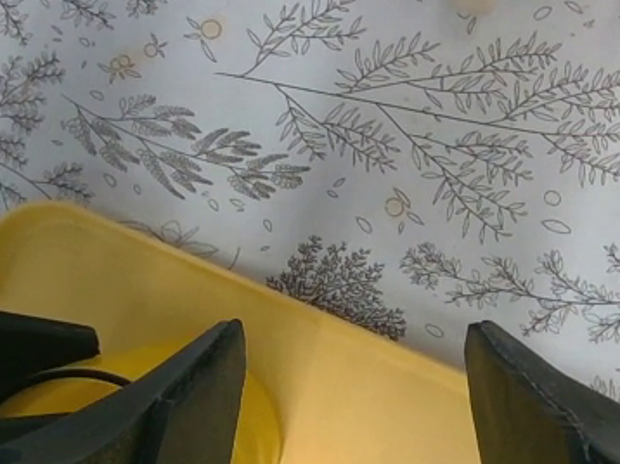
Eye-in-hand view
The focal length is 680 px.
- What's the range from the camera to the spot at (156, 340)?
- 28.8 cm
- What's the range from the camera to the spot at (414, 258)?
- 27.1 cm
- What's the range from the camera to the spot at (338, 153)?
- 27.7 cm
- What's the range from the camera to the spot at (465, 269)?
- 26.7 cm
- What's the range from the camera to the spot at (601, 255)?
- 25.6 cm
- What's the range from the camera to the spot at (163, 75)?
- 29.3 cm
